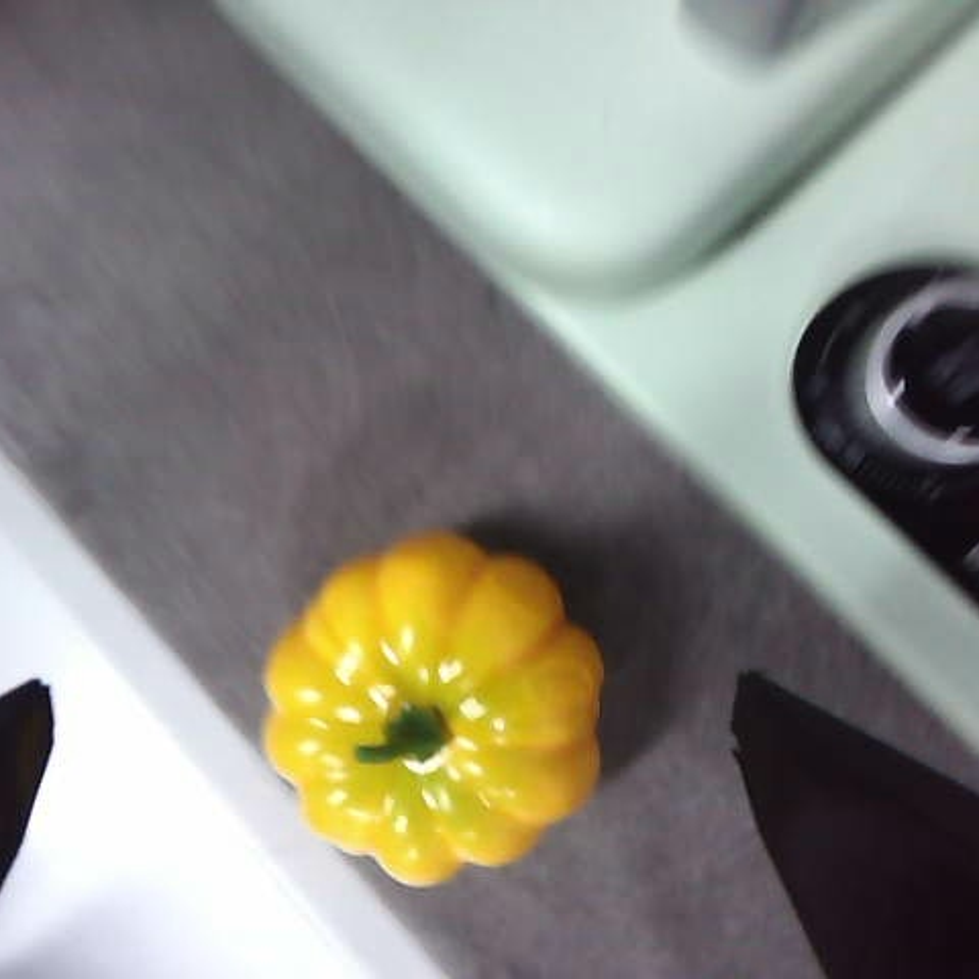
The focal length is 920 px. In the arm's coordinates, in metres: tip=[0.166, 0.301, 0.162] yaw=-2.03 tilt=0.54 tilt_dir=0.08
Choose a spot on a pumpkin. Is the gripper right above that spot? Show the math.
Pumpkin: pixel (435, 704)
Spot straight below the gripper: (511, 648)
Gap right in the picture ~ -0.017 m
Gap up in the picture ~ -0.013 m
Picture right, in the arm's axes = (cos(yaw), sin(yaw)) = (cos(-2.03), sin(-2.03)) = (-0.443, -0.896)
Picture up, in the arm's axes = (-sin(yaw), cos(yaw)) = (0.896, -0.443)
Move = gap right * picture right + gap up * picture up = -0.017 * (-0.443, -0.896) + (-0.013) * (0.896, -0.443) = (-0.004, 0.021) m
Goal = tip + move = (0.166, 0.301) + (-0.004, 0.021) = (0.162, 0.322) m
Distance to move = sqrt((-0.004)**2 + 0.021**2) = 0.021 m
Lined up (within 0.02 m)? 0.021 >= 0.02, so no
